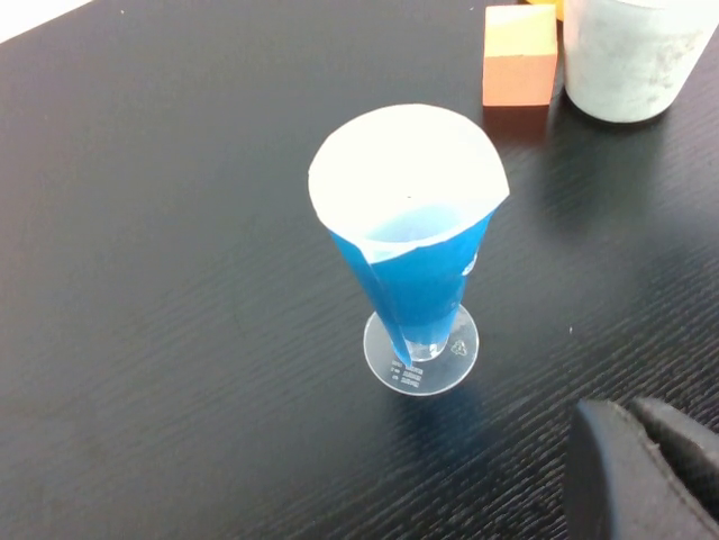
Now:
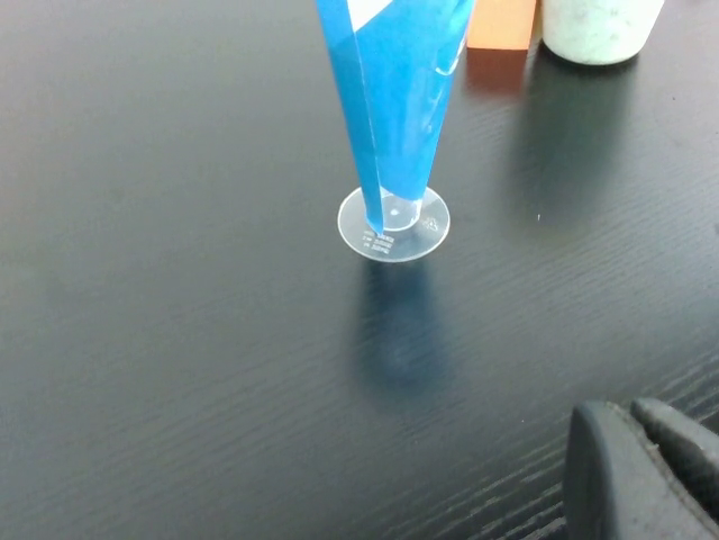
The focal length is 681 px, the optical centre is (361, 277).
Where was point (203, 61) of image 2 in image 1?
[210, 141]
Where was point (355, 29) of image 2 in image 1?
[370, 262]
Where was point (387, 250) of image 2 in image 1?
[416, 383]
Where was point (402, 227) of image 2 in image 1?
[431, 357]
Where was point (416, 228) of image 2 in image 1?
[445, 355]
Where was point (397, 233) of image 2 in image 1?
[425, 363]
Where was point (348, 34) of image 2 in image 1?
[364, 263]
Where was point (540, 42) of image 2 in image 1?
[563, 92]
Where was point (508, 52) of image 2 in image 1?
[528, 107]
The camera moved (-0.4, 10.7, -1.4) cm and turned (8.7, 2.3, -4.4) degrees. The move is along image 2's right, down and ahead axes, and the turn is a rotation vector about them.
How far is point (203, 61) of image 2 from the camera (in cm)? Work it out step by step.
Match in image 1: (210, 141)
Lens distortion: small
Without the rotation = (210, 141) rotated by (-8.7, -2.3, 4.4) degrees = (191, 233)
Shift in y = 233 - 61 = 172 px
Pixels from centre = 233 - 277 = -44 px
Depth = (focal length × move down - pixels from centre × move ahead) / shift = (681 × 10.7 - (-44) × (-1.4)) / 172 = (7286.7 - 61.6) / 172 = 7225.1 / 172 = 42.0 cm
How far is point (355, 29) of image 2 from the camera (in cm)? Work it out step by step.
Match in image 1: (370, 262)
Lens distortion: small
Without the rotation = (370, 262) rotated by (-8.7, -2.3, 4.4) degrees = (340, 366)
Shift in y = 366 - 29 = 337 px
Pixels from centre = 366 - 277 = 89 px
Depth = (focal length × move down - pixels from centre × move ahead) / shift = (681 × 10.7 - 89 × (-1.4)) / 337 = (7286.7 - (-124.6)) / 337 = 7411.3 / 337 = 22.0 cm
